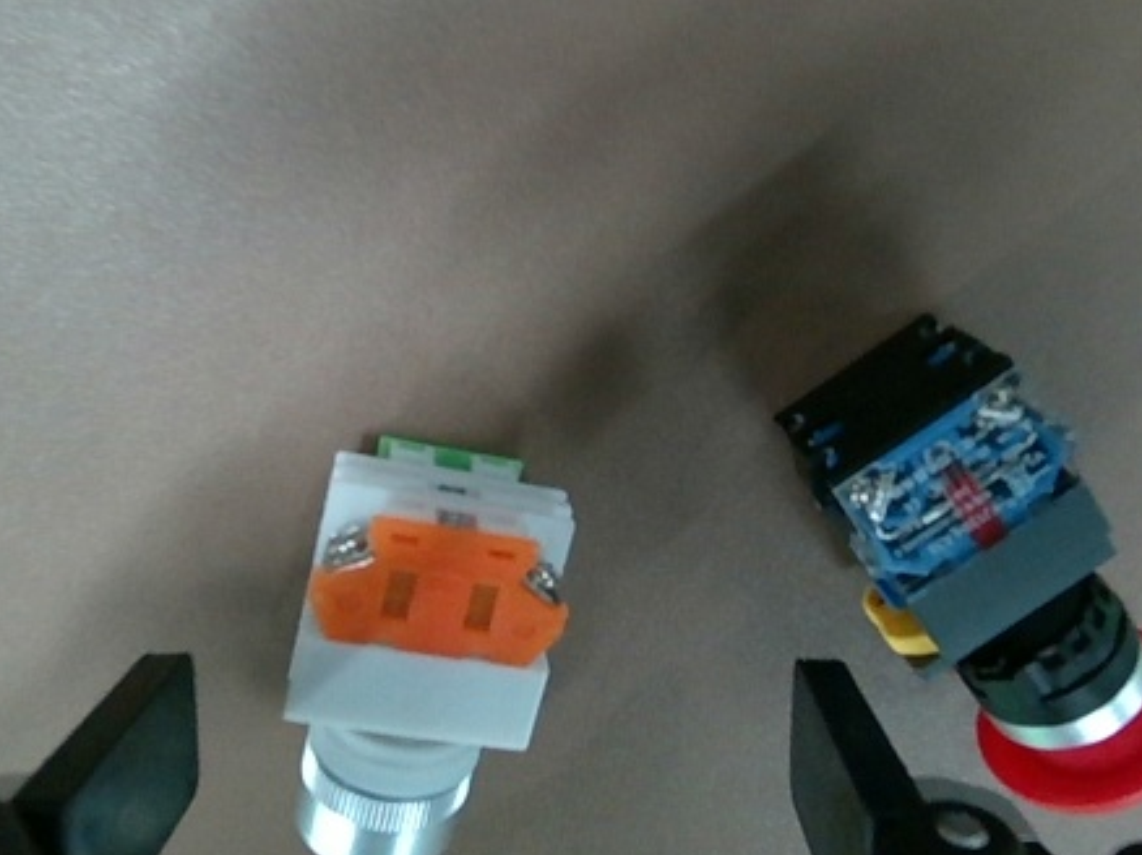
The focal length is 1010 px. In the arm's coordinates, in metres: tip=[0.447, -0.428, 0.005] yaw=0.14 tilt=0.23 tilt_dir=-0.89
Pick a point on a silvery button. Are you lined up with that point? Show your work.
Silvery button: pixel (428, 639)
Where the gripper would land: (497, 680)
Error right in the picture ≈ -0.011 m
Error up in the picture ≈ 0.017 m
Picture right, in the arm's axes = (cos(yaw), sin(yaw)) = (cos(0.14), sin(0.14)) = (0.990, 0.140)
Picture up, in the arm's axes = (-sin(yaw), cos(yaw)) = (-0.140, 0.990)
Move = error right × picture right + error up × picture up = -0.011 × (0.990, 0.140) + 0.017 × (-0.140, 0.990) = (-0.013, 0.015) m
Goal = tip + move = (0.447, -0.428) + (-0.013, 0.015) = (0.434, -0.413) m
Distance to move = √((-0.013)² + 0.015²) = 0.01985 m
Lined up (within 0.02 m)? 0.01985 < 0.02, so yes
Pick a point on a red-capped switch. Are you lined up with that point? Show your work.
Red-capped switch: pixel (1010, 574)
Where the gripper would land: (497, 680)
Error right in the picture ≈ 0.079 m
Error up in the picture ≈ 0.020 m
Picture right, in the arm's axes = (cos(yaw), sin(yaw)) = (cos(0.14), sin(0.14)) = (0.990, 0.140)
Picture up, in the arm's axes = (-sin(yaw), cos(yaw)) = (-0.140, 0.990)
Move = error right × picture right + error up × picture up = 0.079 × (0.990, 0.140) + 0.020 × (-0.140, 0.990) = (0.075, 0.031) m
Goal = tip + move = (0.447, -0.428) + (0.075, 0.031) = (0.522, -0.397) m
Distance to move = √(0.075² + 0.031²) = 0.081 m
Lined up (within 0.02 m)? 0.081 ≥ 0.02, so no
